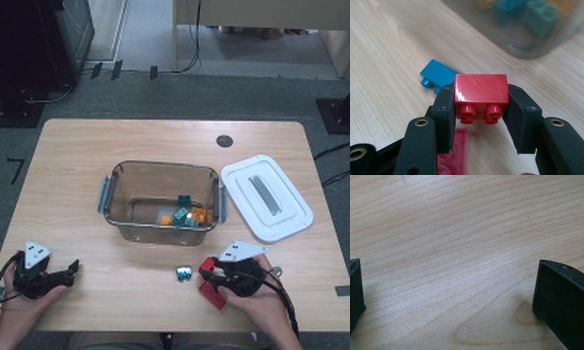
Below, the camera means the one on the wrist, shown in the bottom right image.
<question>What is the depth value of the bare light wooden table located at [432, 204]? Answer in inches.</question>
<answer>About 5.1in.</answer>
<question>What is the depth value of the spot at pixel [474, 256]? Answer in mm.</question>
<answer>About 118mm.</answer>
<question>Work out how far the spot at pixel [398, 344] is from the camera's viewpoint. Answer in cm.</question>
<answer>About 9.3cm.</answer>
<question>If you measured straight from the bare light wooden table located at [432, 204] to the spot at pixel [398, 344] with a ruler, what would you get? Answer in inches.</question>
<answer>About 3.1in.</answer>
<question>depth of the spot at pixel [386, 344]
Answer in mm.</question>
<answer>About 92mm.</answer>
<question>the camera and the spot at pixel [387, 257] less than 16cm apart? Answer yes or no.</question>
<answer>Yes.</answer>
